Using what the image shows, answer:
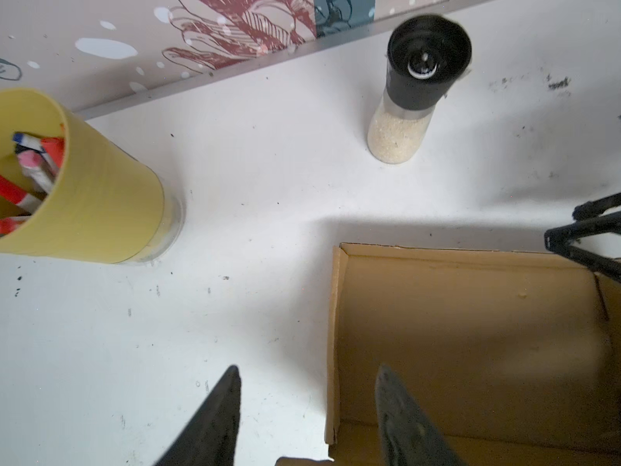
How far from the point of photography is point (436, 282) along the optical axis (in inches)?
11.16

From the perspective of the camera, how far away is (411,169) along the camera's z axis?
1.040 ft

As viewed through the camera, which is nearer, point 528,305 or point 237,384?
point 237,384

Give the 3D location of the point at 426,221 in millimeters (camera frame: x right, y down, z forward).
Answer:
(133, -12, 303)

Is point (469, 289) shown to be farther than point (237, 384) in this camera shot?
Yes

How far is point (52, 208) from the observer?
0.569 feet

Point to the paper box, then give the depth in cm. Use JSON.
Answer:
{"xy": [479, 343], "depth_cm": 26.8}

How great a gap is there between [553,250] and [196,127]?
1.330 ft

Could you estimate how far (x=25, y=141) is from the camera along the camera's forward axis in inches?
8.67

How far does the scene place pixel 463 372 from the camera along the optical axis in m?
0.264

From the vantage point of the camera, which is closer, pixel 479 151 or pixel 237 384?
pixel 237 384

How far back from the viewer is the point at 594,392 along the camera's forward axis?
0.253 metres

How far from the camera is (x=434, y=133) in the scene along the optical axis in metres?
0.324

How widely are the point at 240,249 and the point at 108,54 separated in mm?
305

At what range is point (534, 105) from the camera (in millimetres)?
321

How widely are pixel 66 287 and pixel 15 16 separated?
29.4cm

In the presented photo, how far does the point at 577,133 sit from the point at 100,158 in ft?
1.620

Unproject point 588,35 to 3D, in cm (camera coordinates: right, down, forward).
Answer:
(35.3, -23.5, 33.3)
